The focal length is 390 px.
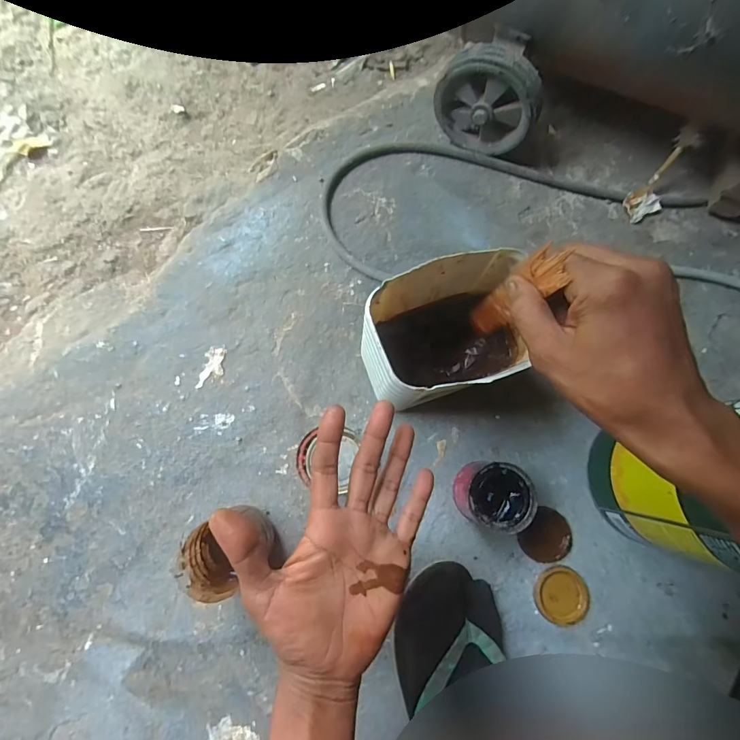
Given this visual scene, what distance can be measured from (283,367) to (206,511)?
0.20 metres

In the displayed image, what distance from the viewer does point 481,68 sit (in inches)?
17.97

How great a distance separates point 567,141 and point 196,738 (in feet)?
2.98

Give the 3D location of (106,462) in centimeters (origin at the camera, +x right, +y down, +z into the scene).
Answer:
(-32.9, 11.6, 48.7)

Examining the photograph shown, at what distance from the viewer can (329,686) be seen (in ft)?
0.87

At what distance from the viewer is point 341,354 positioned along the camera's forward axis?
20.49 inches

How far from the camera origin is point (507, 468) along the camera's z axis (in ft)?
1.40

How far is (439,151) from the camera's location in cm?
58.3

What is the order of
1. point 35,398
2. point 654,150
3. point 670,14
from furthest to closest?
point 654,150 → point 35,398 → point 670,14

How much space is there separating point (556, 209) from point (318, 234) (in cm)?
35.0

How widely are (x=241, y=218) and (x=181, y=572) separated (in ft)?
1.49

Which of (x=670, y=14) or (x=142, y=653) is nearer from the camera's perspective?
(x=670, y=14)

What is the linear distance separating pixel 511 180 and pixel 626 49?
0.608ft

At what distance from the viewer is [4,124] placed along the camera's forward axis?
0.75 metres

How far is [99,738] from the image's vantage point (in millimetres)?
425

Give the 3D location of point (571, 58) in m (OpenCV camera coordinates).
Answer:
(0.231, -0.358, 0.448)

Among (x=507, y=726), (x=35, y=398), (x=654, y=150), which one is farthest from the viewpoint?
(x=654, y=150)

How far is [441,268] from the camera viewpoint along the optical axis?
0.38m

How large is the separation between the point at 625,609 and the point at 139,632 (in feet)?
1.87

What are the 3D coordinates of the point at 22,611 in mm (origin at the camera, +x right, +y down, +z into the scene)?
(-401, 279, 451)

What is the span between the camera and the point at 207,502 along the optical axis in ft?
1.56

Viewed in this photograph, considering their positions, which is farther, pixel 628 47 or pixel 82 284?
pixel 82 284
